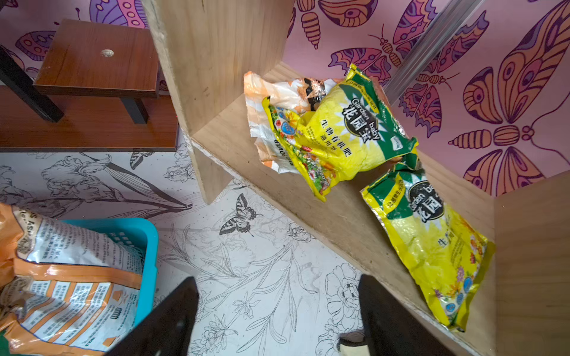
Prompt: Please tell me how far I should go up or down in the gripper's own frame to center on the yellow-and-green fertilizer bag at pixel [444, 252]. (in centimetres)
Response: The TCP, moving up or down in the gripper's own frame to center on the yellow-and-green fertilizer bag at pixel [444, 252], needs to go 5.3 cm down.

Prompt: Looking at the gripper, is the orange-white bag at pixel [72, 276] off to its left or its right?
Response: Left.

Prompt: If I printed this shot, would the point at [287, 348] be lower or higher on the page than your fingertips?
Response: The point at [287, 348] is lower in the shot.

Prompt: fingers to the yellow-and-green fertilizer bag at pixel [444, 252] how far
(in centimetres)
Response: About 17.4 cm from the yellow-and-green fertilizer bag at pixel [444, 252].

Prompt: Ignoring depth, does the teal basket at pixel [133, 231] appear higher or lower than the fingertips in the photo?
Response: The teal basket at pixel [133, 231] is higher in the photo.

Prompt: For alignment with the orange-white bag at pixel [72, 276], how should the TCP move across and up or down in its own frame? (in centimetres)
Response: The sideways and vertical offset from the gripper's axis to the orange-white bag at pixel [72, 276] is 20.4 cm left and 8.2 cm down.

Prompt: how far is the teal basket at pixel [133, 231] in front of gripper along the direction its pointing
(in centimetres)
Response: About 15.3 cm, forward only.

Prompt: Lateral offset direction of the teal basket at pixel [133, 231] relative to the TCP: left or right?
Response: Left!

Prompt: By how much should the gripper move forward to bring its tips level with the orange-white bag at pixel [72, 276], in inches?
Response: Approx. 2.7 in.

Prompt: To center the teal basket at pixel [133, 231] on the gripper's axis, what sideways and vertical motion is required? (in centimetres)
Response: In the gripper's own frame, pointing the fingers straight at the teal basket at pixel [133, 231] calls for a shift of 20.7 cm left and 10.4 cm down.

